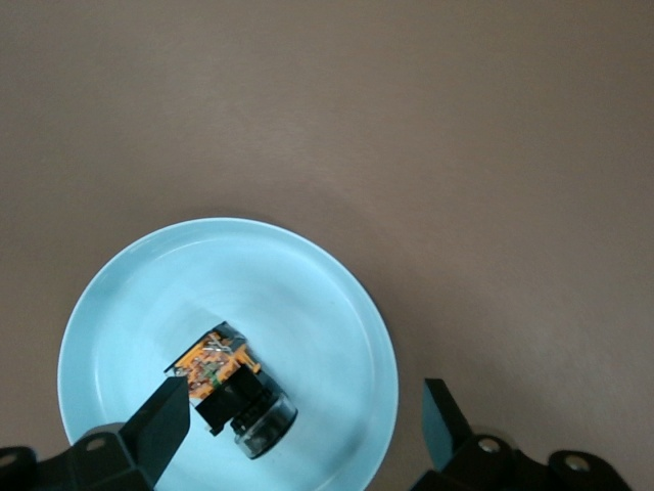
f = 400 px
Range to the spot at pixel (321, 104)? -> 22.4 cm
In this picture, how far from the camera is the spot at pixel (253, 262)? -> 22.7 cm
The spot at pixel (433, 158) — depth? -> 22.4 cm
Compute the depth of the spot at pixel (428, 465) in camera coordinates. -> 23.4 cm
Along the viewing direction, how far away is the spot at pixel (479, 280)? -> 22.7 cm
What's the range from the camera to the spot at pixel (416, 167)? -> 22.4 cm
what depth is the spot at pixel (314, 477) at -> 23.0 cm
